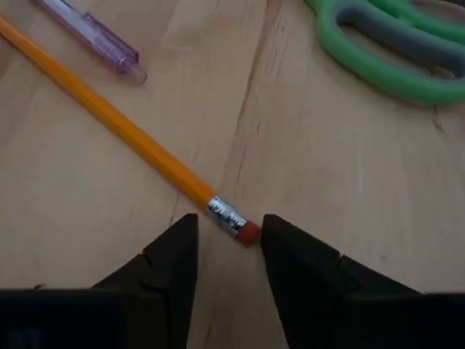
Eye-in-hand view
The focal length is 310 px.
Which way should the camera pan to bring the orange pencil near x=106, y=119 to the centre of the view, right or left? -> left
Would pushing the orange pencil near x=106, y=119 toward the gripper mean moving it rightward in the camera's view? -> yes
